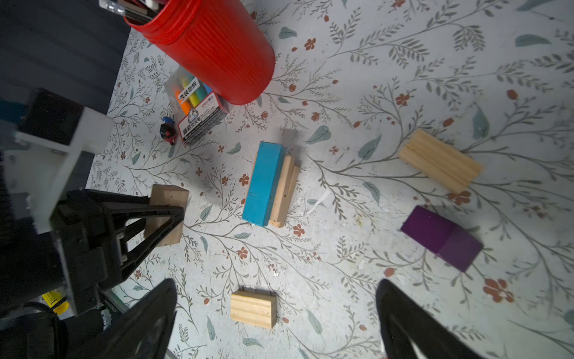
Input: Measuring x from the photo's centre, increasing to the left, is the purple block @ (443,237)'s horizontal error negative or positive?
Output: negative
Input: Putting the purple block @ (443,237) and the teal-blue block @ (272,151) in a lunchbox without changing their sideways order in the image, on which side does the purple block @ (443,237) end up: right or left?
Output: right
